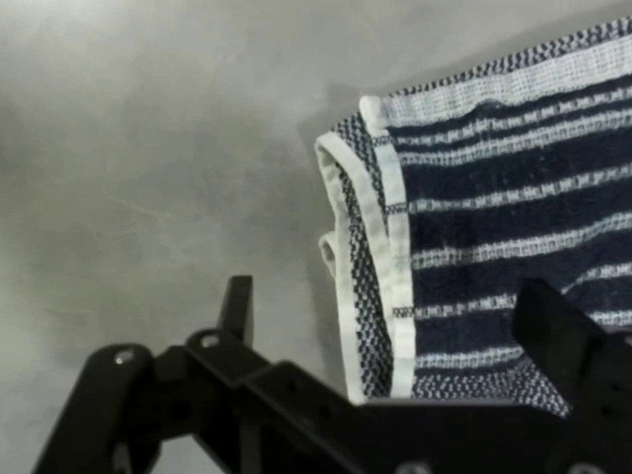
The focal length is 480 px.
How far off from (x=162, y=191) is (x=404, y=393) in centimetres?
14.6

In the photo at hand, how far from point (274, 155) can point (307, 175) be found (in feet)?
0.06

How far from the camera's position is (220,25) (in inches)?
8.77

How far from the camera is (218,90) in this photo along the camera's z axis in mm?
227

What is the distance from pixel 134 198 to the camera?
23.7 cm

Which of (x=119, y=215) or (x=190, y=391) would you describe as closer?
(x=190, y=391)

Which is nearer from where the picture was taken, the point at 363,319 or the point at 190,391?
the point at 190,391

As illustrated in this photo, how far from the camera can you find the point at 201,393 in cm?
11.2

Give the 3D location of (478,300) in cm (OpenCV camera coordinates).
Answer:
(6.8, 2.7, 20.6)

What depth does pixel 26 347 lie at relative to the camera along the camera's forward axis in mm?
252

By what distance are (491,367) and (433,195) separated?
0.256 ft

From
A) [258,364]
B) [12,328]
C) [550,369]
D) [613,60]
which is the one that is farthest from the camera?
[12,328]

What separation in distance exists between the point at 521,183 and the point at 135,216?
179 mm

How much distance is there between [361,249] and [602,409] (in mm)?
120

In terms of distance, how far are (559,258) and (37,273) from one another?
0.25m

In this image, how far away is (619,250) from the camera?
20.4cm

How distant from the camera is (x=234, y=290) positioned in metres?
0.14

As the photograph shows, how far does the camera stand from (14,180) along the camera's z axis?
24.1 cm

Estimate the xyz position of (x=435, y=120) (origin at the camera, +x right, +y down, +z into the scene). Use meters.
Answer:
(0.051, -0.050, 0.209)

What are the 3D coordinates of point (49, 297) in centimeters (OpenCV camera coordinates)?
(-14.0, 3.2, 24.8)

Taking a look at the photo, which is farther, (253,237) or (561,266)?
(253,237)

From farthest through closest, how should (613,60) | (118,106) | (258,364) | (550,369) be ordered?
(118,106) → (613,60) → (550,369) → (258,364)

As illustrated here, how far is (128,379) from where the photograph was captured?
0.10 m
